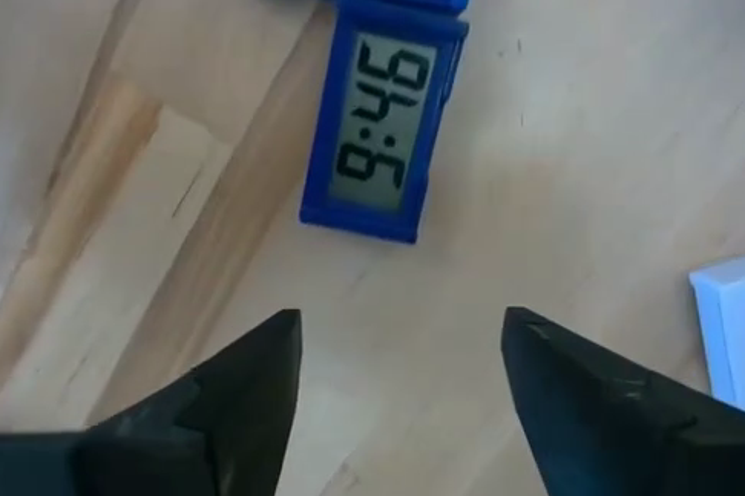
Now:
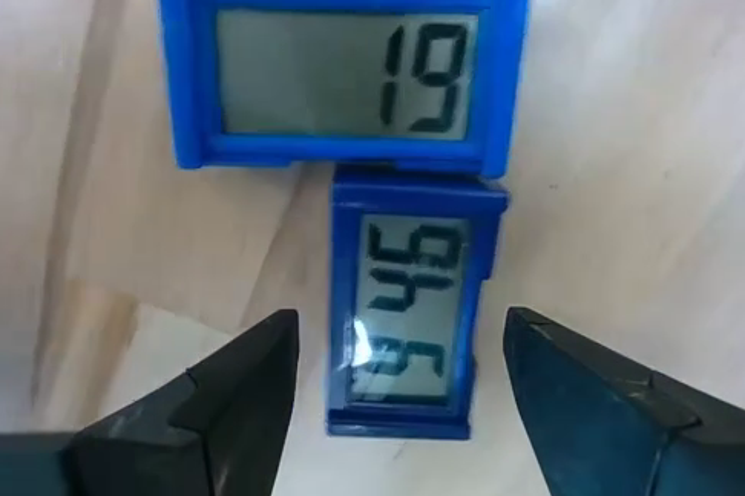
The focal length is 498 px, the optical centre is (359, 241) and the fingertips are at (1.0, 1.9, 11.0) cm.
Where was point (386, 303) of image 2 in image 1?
[365, 113]
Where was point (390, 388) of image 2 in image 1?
[356, 190]
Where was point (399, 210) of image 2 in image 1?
[386, 32]
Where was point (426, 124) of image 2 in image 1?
out of view
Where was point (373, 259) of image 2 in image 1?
[360, 72]
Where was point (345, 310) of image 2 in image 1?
[332, 108]
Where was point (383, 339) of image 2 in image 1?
[359, 144]
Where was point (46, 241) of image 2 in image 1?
[104, 30]
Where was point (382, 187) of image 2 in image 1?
[377, 7]
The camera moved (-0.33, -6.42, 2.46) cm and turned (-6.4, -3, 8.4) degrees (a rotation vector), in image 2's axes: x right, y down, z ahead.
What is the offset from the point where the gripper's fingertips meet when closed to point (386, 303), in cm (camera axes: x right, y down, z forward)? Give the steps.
Match in image 1: (365, 113)
Lens distortion: small
Without the rotation = (365, 113) rotated by (6.4, 3, -8.4) degrees = (368, 50)
Disparity in y = 50 - 303 = -253 px
Pixels from centre = 50 - 241 = -191 px
Depth = (focal length * move down - pixels from centre * move ahead) / disparity = (498 * (-6.42) - (-191) * 2.46) / (-253) = (-3197.16 - (-469.86)) / (-253) = -2727.3 / (-253) = 10.8 cm
Right of the camera = (x - centre x) * depth / focal length = (386 - 359) * 10.8 / 498 = 0.6 cm
Down from the camera = (y - centre y) * depth / focal length = (303 - 241) * 10.8 / 498 = 1.3 cm
From the fingertips = (right, down, depth) - fingertips = (0.6, 1.3, 10.8) - (1.0, 1.9, 11.0) = (-0.4, -0.6, -0.2) cm
Between the fingers? yes
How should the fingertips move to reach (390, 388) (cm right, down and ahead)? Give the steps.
Match in image 1: (356, 190)
Lens distortion: small
Without the rotation = (356, 190) rotated by (6.4, 3, -8.4) degrees = (371, 132)
Disparity in y = 132 - 388 = -256 px
Pixels from centre = 132 - 241 = -109 px
Depth = (focal length * move down - pixels from centre * move ahead) / disparity = (498 * (-6.42) - (-109) * 2.46) / (-256) = (-3197.16 - (-268.14)) / (-256) = -2929.02 / (-256) = 11.4 cm
Right of the camera = (x - centre x) * depth / focal length = (390 - 359) * 11.4 / 498 = 0.7 cm
Down from the camera = (y - centre y) * depth / focal length = (388 - 241) * 11.4 / 498 = 3.4 cm
From the fingertips = (right, down, depth) - fingertips = (0.7, 3.4, 11.4) - (1.0, 1.9, 11.0) = (-0.3, 1.5, 0.4) cm
Between the fingers? maybe
